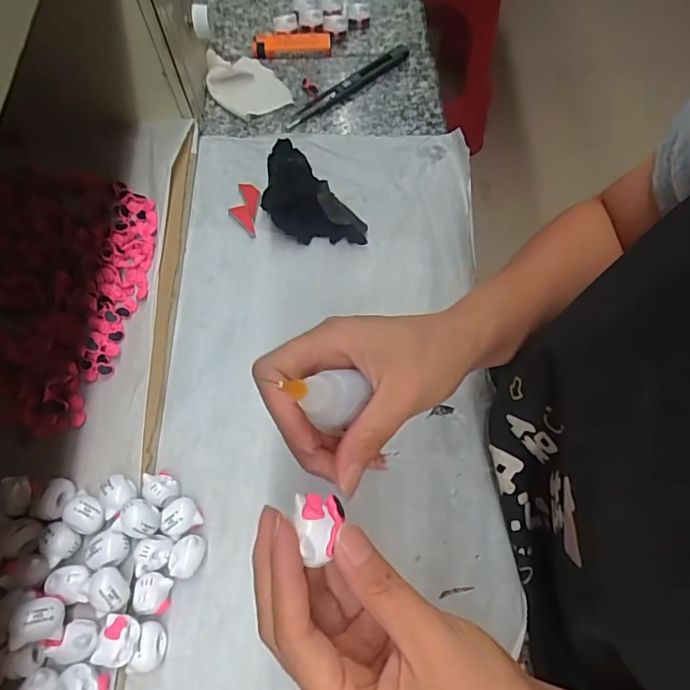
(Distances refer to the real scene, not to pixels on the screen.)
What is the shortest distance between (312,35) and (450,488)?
466 mm

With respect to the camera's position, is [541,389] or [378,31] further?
[378,31]

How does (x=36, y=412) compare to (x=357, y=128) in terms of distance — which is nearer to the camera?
(x=36, y=412)

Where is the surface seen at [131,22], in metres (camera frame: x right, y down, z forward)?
(-0.160, -0.241, 0.379)

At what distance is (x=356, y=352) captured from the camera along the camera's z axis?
0.732 ft

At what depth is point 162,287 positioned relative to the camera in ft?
1.290

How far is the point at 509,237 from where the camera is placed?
5.270ft

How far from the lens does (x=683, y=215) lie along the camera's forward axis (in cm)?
23.0

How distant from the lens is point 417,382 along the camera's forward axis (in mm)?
229

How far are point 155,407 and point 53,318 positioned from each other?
0.344 ft

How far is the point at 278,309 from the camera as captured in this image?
404 mm

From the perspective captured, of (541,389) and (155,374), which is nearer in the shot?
(541,389)

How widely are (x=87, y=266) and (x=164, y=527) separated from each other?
0.670 feet

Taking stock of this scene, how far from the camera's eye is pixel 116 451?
343 millimetres

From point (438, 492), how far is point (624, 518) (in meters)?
0.146

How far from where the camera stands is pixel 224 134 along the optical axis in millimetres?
478

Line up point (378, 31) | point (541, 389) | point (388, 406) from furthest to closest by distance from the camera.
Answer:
1. point (378, 31)
2. point (541, 389)
3. point (388, 406)

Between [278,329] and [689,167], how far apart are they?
0.279m

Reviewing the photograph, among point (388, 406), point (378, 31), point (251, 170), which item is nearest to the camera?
point (388, 406)

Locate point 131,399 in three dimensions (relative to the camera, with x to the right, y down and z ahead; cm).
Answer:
(-15.0, 3.8, 35.6)

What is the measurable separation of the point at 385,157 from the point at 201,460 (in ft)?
1.010

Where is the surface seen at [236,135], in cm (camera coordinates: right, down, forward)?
(-10.2, -19.7, 47.7)

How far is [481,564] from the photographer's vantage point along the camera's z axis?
1.072 feet
